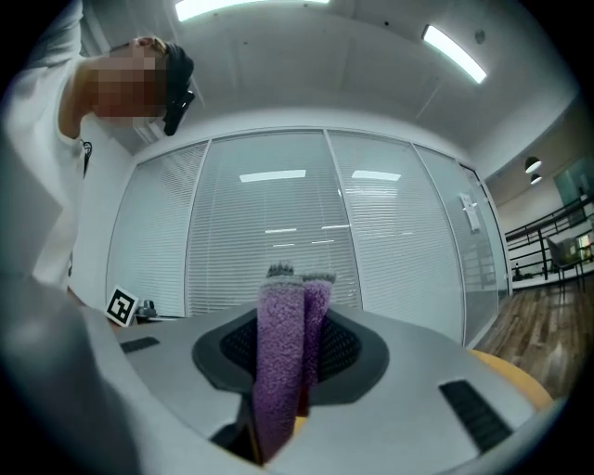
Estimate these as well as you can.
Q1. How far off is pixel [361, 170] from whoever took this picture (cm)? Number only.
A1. 101.0

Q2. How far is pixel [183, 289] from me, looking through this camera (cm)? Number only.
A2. 72.2

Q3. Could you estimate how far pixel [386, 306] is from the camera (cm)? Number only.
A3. 72.3

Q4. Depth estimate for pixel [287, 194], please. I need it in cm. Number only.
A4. 93.4

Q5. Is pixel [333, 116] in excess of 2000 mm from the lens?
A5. No.

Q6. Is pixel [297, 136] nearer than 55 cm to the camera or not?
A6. No.

